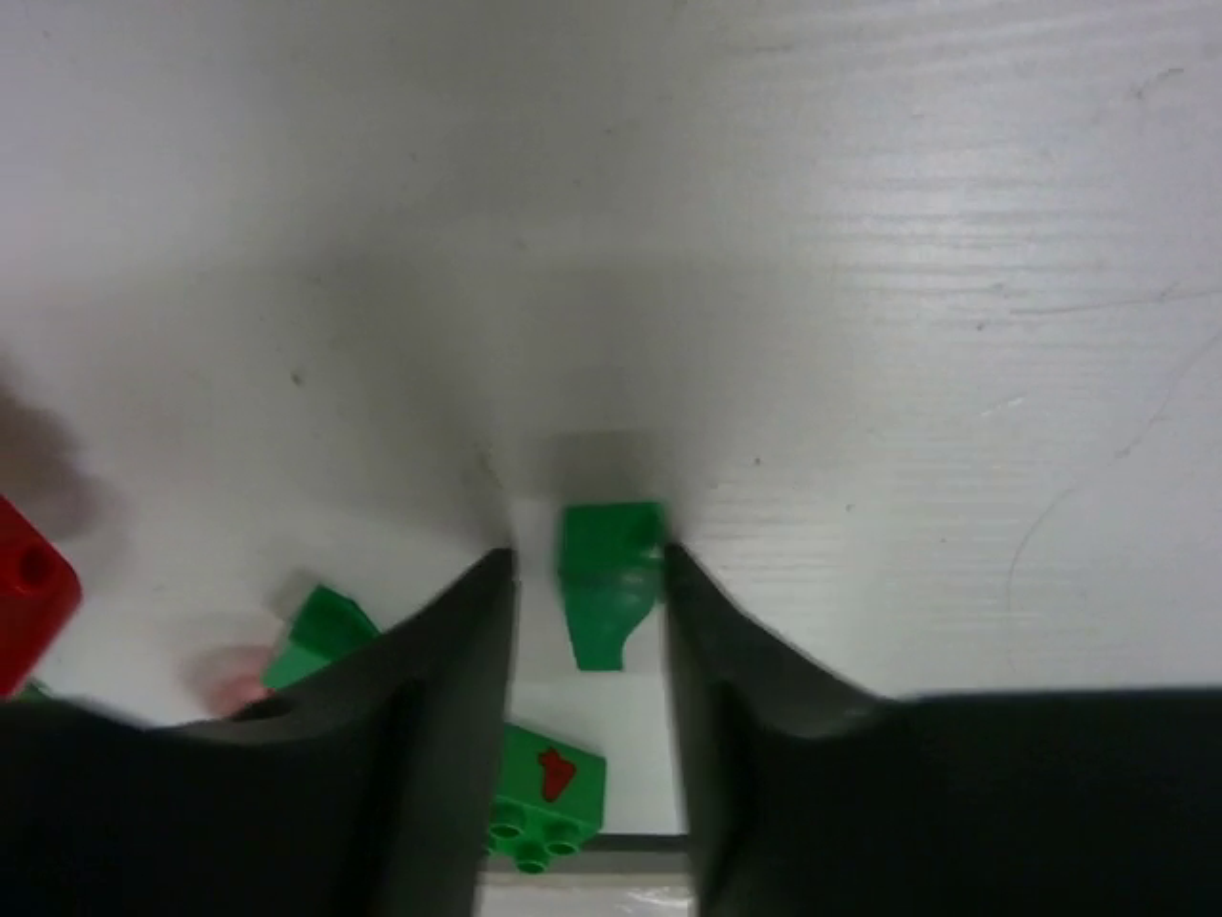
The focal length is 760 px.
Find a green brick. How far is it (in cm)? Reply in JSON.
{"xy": [554, 784], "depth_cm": 19.2}
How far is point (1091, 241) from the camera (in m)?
0.104
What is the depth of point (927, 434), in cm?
12.7
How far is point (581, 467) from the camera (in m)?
0.136
